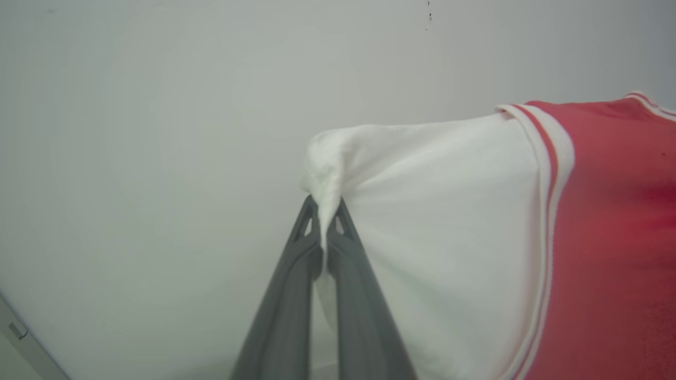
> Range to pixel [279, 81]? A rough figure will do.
Its depth is about 41 centimeters.
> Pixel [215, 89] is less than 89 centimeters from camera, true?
Yes.
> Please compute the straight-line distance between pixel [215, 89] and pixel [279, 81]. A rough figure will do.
I'd say 10 centimeters.
